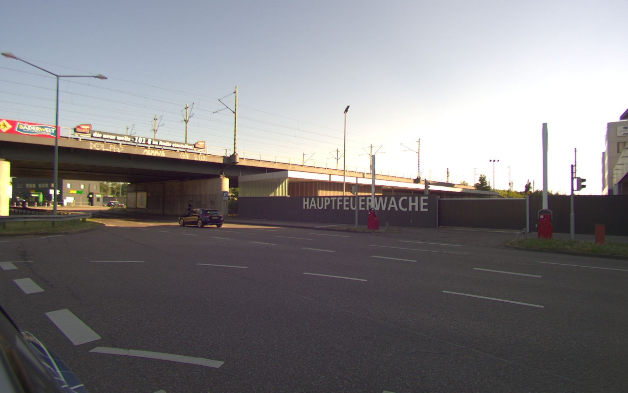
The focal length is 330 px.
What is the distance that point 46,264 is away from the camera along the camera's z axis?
817 cm

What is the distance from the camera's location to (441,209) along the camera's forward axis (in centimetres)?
2331

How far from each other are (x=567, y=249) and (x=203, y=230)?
1997cm

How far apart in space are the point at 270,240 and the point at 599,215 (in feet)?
58.2

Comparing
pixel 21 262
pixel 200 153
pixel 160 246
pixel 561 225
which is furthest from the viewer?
pixel 200 153

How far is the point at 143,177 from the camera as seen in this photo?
43872 mm

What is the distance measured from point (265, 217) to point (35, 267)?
88.6ft

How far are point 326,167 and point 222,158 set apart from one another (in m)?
17.2

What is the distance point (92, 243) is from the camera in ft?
43.4

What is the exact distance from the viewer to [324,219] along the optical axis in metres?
29.4

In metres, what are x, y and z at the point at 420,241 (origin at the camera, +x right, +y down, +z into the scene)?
(5.78, 2.30, 16.90)

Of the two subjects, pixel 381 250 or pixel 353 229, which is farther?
pixel 353 229

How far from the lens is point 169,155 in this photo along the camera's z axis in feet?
112

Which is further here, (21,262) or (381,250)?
(381,250)

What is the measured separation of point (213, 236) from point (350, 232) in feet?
29.6

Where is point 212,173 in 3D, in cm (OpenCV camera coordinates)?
(-1175, -254, 3970)

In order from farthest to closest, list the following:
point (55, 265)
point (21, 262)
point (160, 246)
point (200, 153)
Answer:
point (200, 153) > point (160, 246) > point (21, 262) > point (55, 265)

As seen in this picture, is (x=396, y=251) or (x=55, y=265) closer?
(x=55, y=265)

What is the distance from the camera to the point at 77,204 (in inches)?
3075

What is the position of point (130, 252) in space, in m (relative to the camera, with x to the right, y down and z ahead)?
(-5.68, 1.78, 10.41)

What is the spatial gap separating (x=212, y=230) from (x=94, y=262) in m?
14.3

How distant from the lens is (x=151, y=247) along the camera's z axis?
1192cm

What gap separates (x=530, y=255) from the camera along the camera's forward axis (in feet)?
37.7
